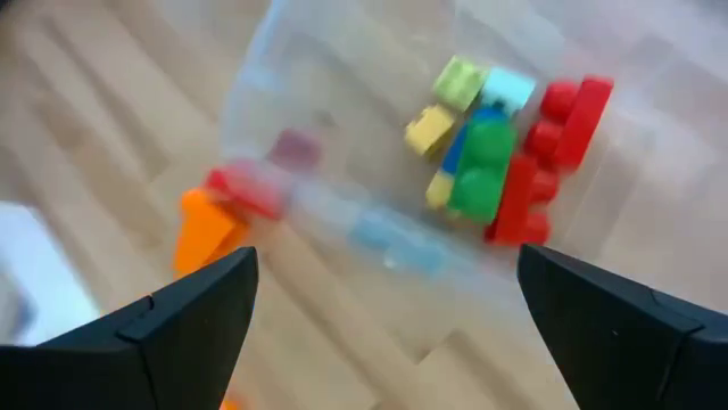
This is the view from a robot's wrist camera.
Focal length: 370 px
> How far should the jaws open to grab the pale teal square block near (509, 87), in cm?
3.2cm
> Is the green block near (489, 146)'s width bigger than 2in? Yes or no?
No
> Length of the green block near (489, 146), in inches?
My estimate is 2.7in.
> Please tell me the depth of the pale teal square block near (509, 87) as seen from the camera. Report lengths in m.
I'd estimate 0.263m.
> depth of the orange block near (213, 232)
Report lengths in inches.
Around 11.8in.
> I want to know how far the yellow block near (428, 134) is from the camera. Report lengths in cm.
I'd say 27.4cm.
